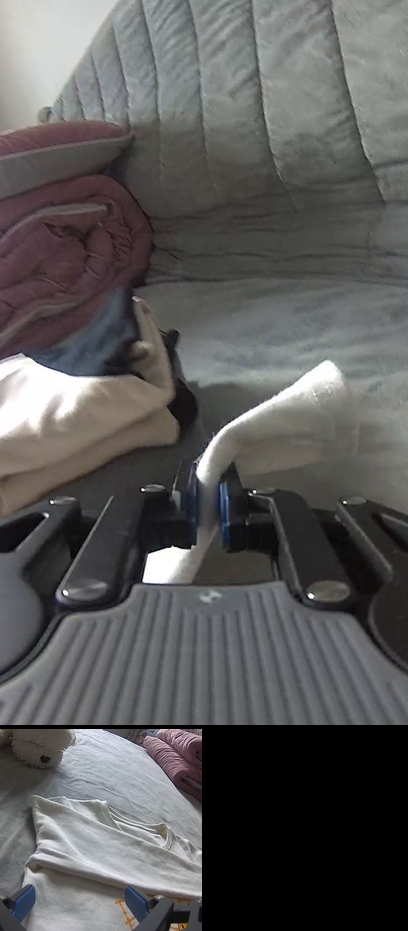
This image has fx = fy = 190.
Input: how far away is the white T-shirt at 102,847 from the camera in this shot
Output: 24.5 cm
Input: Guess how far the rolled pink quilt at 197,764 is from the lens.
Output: 81.1 cm
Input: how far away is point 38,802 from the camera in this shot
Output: 24.5 cm
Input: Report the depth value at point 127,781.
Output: 52.7 cm
